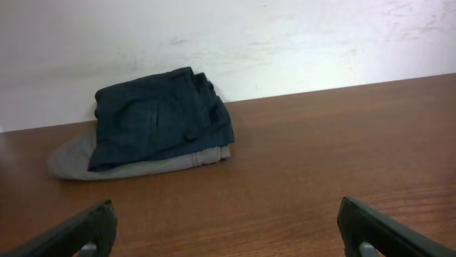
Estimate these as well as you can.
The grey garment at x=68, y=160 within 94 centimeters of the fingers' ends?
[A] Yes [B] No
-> [A]
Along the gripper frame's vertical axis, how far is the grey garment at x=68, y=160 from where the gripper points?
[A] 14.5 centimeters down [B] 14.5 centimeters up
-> [A]
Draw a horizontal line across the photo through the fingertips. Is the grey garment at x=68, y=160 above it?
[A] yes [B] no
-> [A]
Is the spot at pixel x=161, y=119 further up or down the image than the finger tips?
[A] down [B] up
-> [B]
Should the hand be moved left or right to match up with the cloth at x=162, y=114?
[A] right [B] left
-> [B]
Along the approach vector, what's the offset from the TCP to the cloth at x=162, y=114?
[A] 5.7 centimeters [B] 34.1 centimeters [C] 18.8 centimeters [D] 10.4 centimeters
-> [B]
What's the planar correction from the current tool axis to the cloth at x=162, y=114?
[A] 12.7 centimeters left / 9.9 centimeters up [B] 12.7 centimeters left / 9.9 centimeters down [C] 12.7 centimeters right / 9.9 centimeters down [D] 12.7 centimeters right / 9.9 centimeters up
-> [B]
